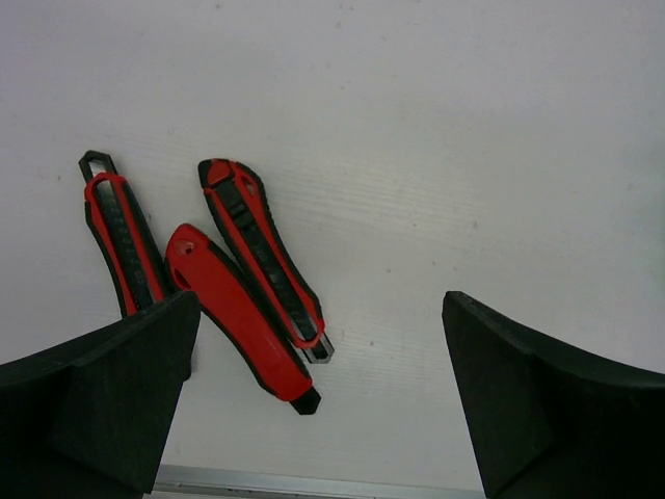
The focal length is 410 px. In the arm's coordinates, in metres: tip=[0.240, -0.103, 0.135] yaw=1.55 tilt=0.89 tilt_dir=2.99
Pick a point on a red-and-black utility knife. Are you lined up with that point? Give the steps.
Red-and-black utility knife: at (234, 191)
Where the gripper would land, going straight down: (297, 278)
Offset right in the picture ≈ -0.041 m
Offset up in the picture ≈ 0.057 m
Picture right, in the arm's axes = (cos(yaw), sin(yaw)) = (cos(1.55), sin(1.55)) = (0.021, 1.000)
Picture up, in the arm's axes = (-sin(yaw), cos(yaw)) = (-1.000, 0.021)
Move = offset right × picture right + offset up × picture up = -0.041 × (0.021, 1.000) + 0.057 × (-1.000, 0.021) = (-0.058, -0.040) m
New position = tip + move = (0.240, -0.103) + (-0.058, -0.040) = (0.182, -0.143) m
Distance to move = √((-0.058)² + (-0.040)²) = 0.070 m
Lined up (within 0.02 m)? 0.070 ≥ 0.02, so no
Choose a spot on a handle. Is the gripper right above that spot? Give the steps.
Handle: at (200, 267)
Where the gripper would land, going straight down: (297, 278)
Offset right in the picture ≈ -0.063 m
Offset up in the picture ≈ 0.008 m
Picture right, in the arm's axes = (cos(yaw), sin(yaw)) = (cos(1.55), sin(1.55)) = (0.021, 1.000)
Picture up, in the arm's axes = (-sin(yaw), cos(yaw)) = (-1.000, 0.021)
Move = offset right × picture right + offset up × picture up = -0.063 × (0.021, 1.000) + 0.008 × (-1.000, 0.021) = (-0.009, -0.063) m
New position = tip + move = (0.240, -0.103) + (-0.009, -0.063) = (0.231, -0.166) m
Distance to move = √((-0.009)² + (-0.063)²) = 0.064 m
Lined up (within 0.02 m)? 0.064 ≥ 0.02, so no
